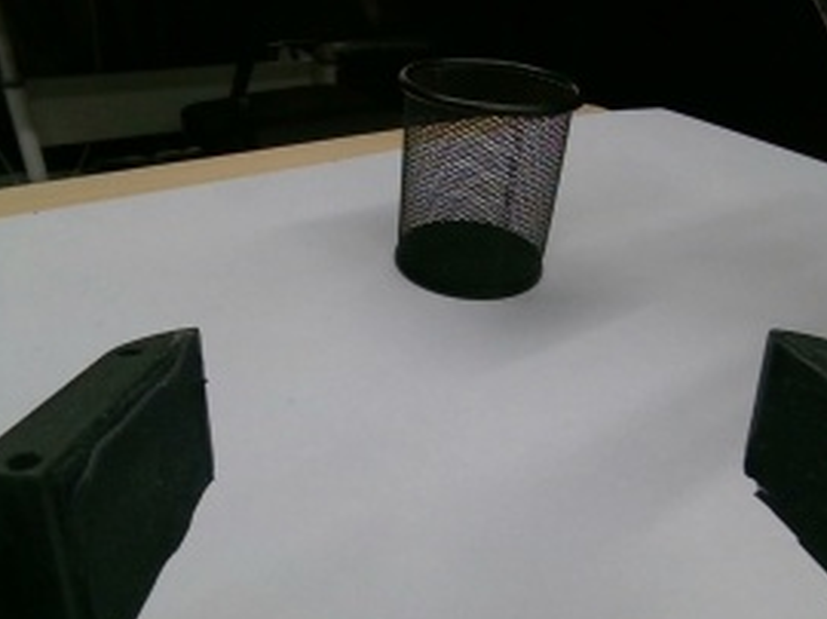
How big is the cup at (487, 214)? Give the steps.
Real span ≈ 12.8 cm
Opposite edges: (486, 299), (490, 60)
Span in pixels = √((490 − 486)² + (299 − 60)²) = 239 px
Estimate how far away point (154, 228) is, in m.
0.384
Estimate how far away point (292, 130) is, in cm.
118.8
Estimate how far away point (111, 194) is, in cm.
46.3
